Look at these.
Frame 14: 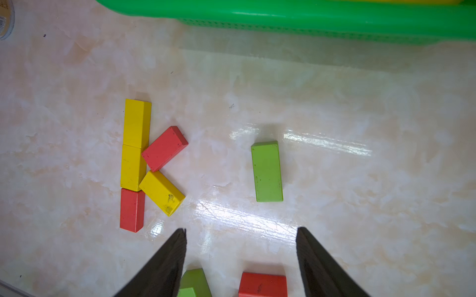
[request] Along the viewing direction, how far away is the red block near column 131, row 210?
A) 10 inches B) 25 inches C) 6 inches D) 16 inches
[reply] A)
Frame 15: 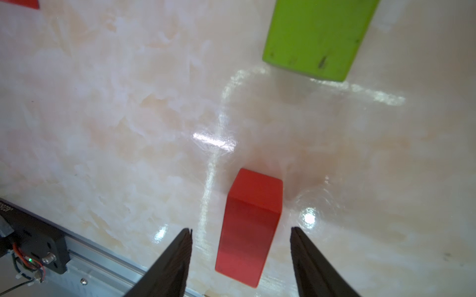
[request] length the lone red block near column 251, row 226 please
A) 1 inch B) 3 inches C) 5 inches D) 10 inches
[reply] B)
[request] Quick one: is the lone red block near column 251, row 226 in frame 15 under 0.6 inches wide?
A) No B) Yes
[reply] A)
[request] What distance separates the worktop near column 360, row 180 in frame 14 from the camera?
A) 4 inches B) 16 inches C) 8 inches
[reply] C)
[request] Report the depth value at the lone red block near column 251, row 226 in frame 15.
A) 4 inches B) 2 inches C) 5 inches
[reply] A)
